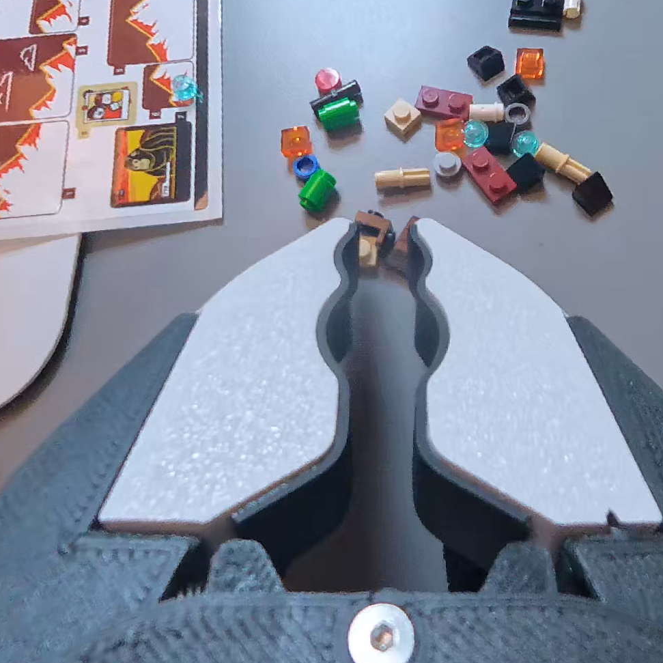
Could you check which is nearer to the camera, the surface at (481, 573) or the surface at (216, 105)?
A) the surface at (481, 573) B) the surface at (216, 105)
Answer: A
is the camera less than 94mm away from the surface at (319, 129)
A) No B) Yes
Answer: A
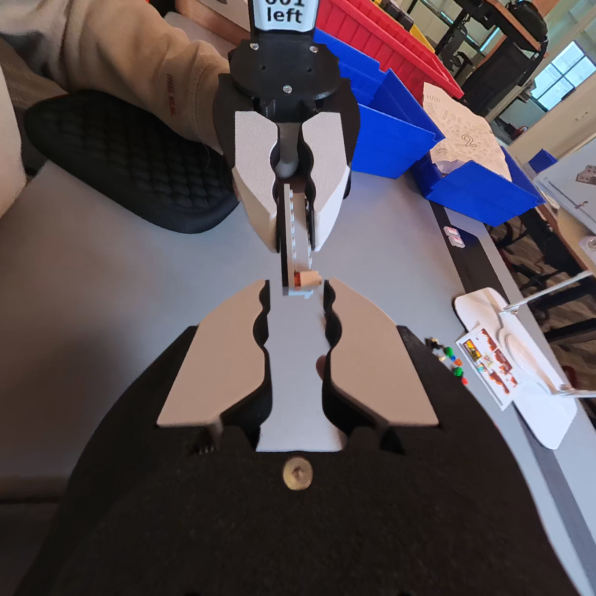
Could you check which is nearer to the camera, the surface at (527, 354) or the surface at (575, 54)?
A) the surface at (575, 54) B) the surface at (527, 354)
Answer: B
is the camera less than 7500mm away from the surface at (539, 102)
A) No B) Yes
Answer: B
